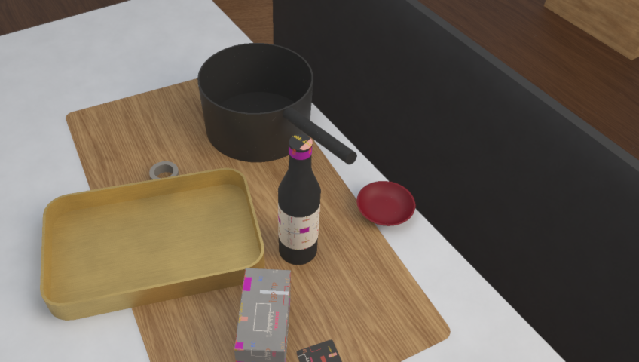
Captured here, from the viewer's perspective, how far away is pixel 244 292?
78.6 cm

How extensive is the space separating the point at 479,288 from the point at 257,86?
0.571m

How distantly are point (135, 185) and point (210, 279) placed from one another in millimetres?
221

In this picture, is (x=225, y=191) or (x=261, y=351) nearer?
(x=261, y=351)

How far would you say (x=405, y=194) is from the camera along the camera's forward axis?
3.273 ft

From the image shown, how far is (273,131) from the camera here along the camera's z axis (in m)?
1.006

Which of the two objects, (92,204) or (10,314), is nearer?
(10,314)

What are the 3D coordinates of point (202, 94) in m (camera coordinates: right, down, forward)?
(-0.197, -0.145, 1.002)

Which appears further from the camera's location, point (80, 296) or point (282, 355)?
point (80, 296)

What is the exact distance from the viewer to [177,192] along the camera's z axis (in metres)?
0.996

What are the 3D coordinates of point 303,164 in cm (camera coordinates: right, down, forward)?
(-2.1, -2.2, 77.1)

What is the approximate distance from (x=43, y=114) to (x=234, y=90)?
35.9 centimetres

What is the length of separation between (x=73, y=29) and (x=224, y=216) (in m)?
0.647

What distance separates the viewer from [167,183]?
97.5 centimetres

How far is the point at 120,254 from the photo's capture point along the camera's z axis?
2.976ft

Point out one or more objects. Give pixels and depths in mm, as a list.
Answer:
- bottle (298, 204): 808 mm
- box (264, 316): 763 mm

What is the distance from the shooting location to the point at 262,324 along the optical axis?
0.755 m

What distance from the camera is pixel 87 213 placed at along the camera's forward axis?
959mm
